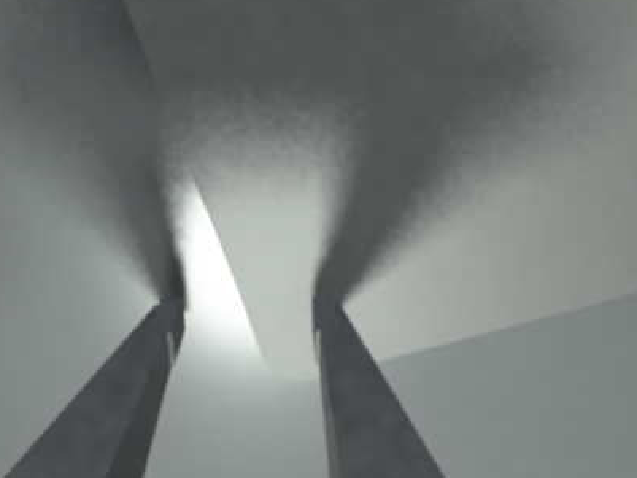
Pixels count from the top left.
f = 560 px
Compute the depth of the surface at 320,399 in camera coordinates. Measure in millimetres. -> Around 178 millimeters.
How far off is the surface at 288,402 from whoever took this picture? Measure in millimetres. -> Around 178 millimeters.
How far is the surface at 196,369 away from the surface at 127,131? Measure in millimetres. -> Around 74 millimeters.
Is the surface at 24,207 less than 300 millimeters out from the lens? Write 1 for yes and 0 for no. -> 1
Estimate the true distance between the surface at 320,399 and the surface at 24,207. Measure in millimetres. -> Around 104 millimeters.
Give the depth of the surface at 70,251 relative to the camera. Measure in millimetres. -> Around 154 millimeters.
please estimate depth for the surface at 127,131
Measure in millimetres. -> Around 142 millimeters.
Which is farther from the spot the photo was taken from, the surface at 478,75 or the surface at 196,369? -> The surface at 196,369.
